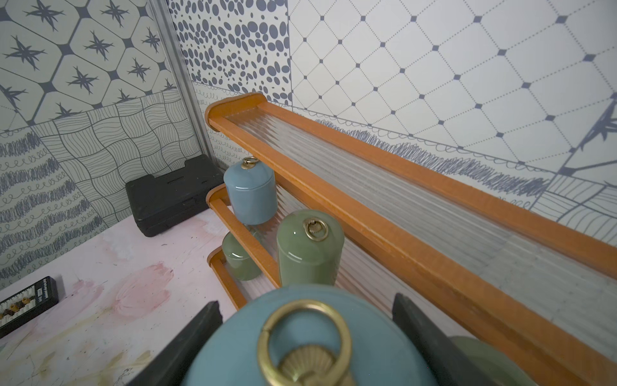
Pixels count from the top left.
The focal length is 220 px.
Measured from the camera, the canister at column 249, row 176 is 12.2 inches away.
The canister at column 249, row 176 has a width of 2.8 inches.
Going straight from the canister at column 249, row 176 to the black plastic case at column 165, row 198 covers 14.2 inches.
